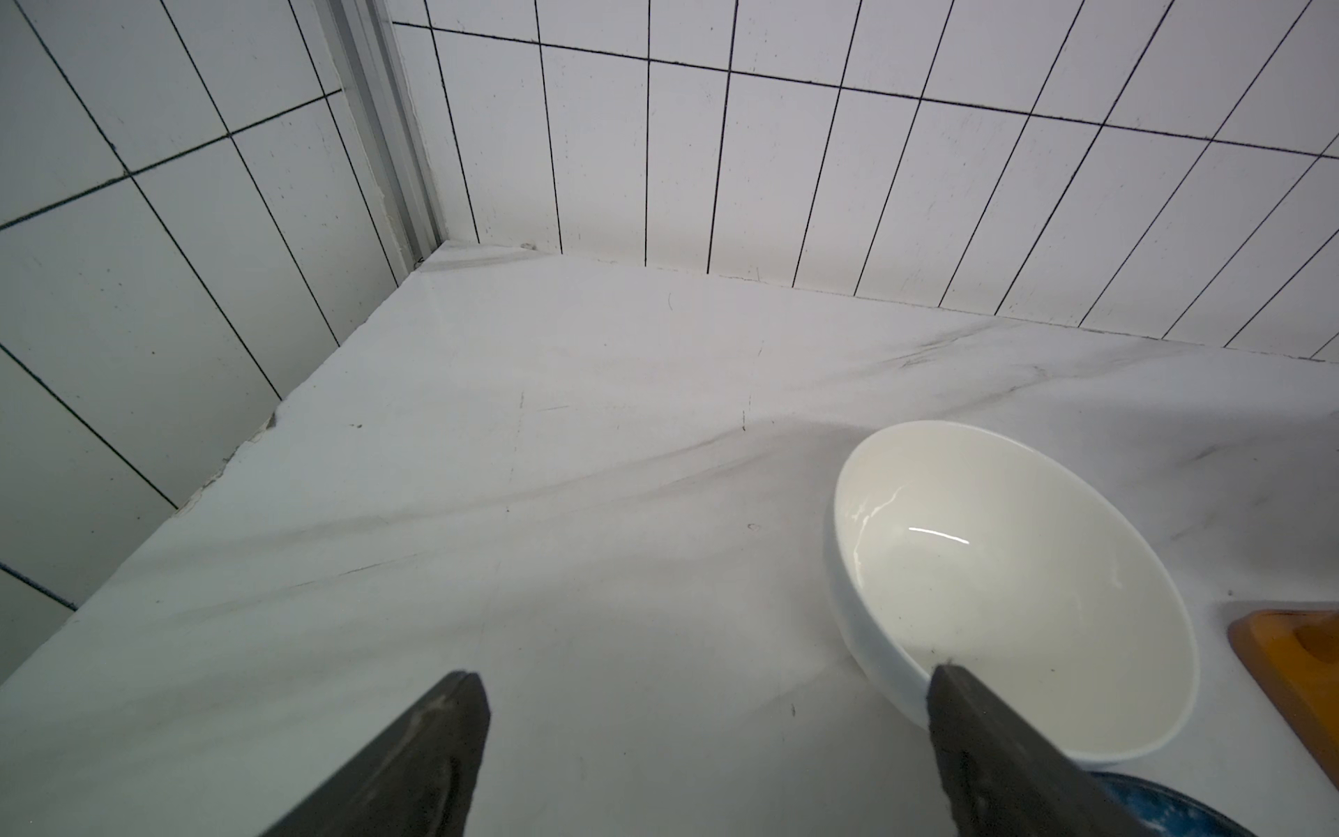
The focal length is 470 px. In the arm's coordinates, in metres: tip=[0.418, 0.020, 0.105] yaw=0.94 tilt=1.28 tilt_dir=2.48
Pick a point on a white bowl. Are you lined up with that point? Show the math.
White bowl: at (987, 565)
Spot straight below the gripper: (660, 790)
Error right in the picture ~ 0.138 m
Error up in the picture ~ 0.072 m
Picture right, in the arm's axes = (cos(yaw), sin(yaw)) = (cos(0.94), sin(0.94)) = (0.590, 0.808)
Picture up, in the arm's axes = (-sin(yaw), cos(yaw)) = (-0.808, 0.590)
Move = error right * picture right + error up * picture up = 0.138 * (0.590, 0.808) + 0.072 * (-0.808, 0.590) = (0.023, 0.154) m
Target = tip + move = (0.418, 0.020) + (0.023, 0.154) = (0.441, 0.174) m
Length of the move = sqrt(0.023**2 + 0.154**2) = 0.156 m
Lined up (within 0.02 m)? 0.156 >= 0.02, so no
